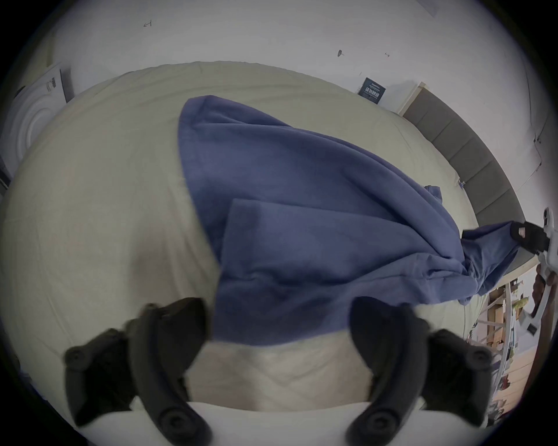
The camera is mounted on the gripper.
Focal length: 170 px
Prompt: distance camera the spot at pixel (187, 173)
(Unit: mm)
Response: Approximately 132 mm

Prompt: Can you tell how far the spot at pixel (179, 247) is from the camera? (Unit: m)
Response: Approximately 0.105 m

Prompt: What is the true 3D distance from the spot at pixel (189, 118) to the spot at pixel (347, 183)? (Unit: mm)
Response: Approximately 216 mm

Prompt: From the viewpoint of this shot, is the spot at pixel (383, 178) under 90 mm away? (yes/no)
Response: No

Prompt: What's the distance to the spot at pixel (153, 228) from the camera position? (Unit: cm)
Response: Approximately 10.4 cm

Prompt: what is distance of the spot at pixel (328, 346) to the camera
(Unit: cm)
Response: Approximately 10.0 cm

